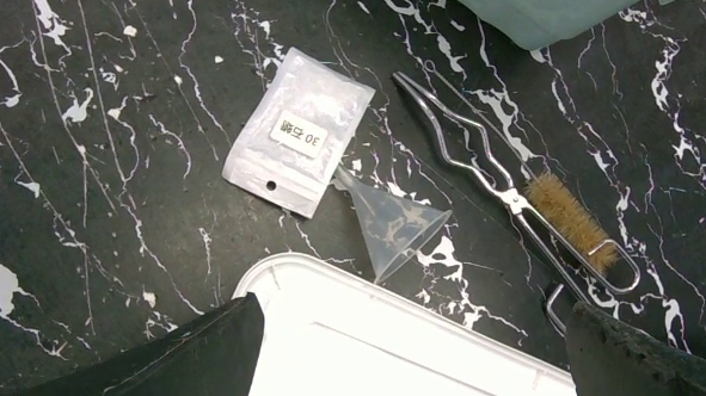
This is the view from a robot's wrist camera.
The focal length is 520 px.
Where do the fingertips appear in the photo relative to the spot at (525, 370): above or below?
The fingertips appear above the spot at (525, 370) in the photo.
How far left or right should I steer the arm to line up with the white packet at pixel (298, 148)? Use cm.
7.0 centimetres left.
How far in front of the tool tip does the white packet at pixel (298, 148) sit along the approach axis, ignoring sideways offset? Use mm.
161 millimetres in the pointing direction.
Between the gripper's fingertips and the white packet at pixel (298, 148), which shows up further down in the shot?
In the shot, the gripper's fingertips appear further down.
